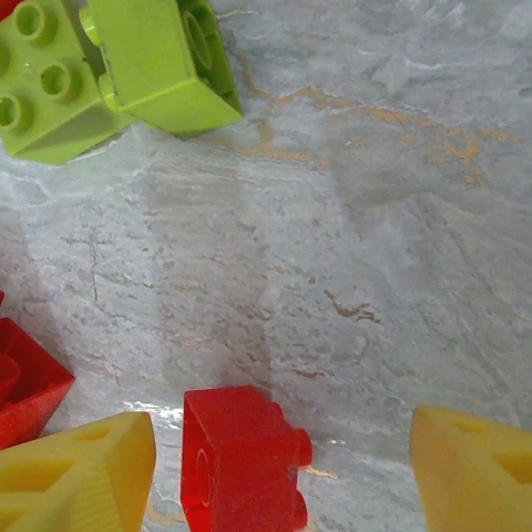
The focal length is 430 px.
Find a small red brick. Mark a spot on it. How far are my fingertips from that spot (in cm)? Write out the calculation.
Where the fingertips would meet: pixel (282, 430), depth ≈ 9.3 cm
Small red brick: pixel (244, 459), depth ≈ 9.3 cm
Forward = object depth - fingertip depth = 9.3 - 9.3 = 0.0 cm
Right of the fingertips ≈ -0.8 cm
Down from the fingertips ≈ 0.6 cm
Straight-line distance = sqrt(forward^2 + right^2 + down^2) = sqrt(0.0^2 + (-0.8)^2 + 0.6^2) = 1.0 cm
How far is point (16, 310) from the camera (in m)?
0.139
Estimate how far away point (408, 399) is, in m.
0.113
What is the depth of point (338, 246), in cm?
11.4
